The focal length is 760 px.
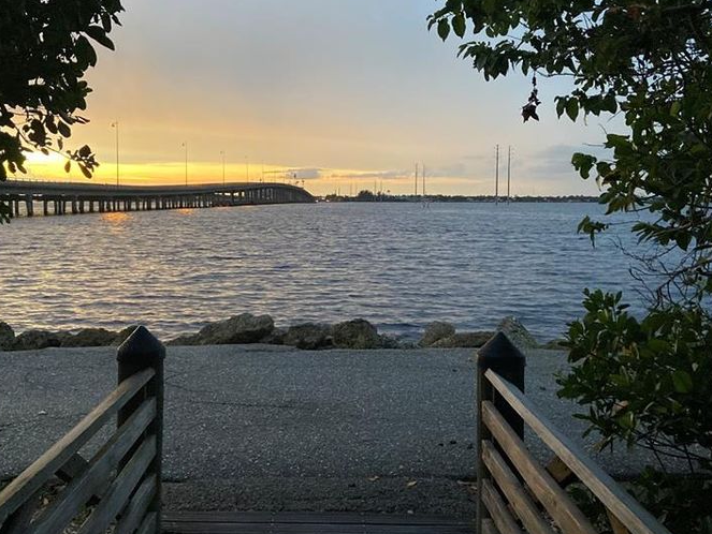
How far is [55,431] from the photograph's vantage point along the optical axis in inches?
279

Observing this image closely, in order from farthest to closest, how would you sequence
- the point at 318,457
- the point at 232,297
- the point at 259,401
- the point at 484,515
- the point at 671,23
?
the point at 232,297
the point at 259,401
the point at 318,457
the point at 484,515
the point at 671,23

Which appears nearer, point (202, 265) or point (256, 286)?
point (256, 286)

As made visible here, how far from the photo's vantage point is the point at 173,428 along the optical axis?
716 cm

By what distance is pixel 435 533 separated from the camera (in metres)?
4.62

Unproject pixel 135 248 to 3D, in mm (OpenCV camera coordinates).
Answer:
(-15795, -1348, 54204)

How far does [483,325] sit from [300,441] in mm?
15523

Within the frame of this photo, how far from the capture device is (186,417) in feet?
24.9

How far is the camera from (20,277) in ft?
109

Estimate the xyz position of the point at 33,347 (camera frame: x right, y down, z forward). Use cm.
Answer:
(-549, 138, 1288)

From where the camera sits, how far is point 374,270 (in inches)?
1482

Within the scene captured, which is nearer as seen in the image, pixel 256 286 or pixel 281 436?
pixel 281 436

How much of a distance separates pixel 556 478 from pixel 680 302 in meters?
0.96

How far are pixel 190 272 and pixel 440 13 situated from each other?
3356cm

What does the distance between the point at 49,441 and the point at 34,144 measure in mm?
5268

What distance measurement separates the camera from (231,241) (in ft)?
210

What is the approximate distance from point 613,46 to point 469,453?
4370 mm

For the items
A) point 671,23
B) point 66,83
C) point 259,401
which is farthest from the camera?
point 259,401

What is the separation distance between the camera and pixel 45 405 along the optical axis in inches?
318

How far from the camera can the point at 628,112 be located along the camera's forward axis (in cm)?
322

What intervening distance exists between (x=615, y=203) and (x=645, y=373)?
661mm

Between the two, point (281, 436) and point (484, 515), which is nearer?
point (484, 515)

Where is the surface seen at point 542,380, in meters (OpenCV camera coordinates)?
(2.34, 1.42, 9.71)
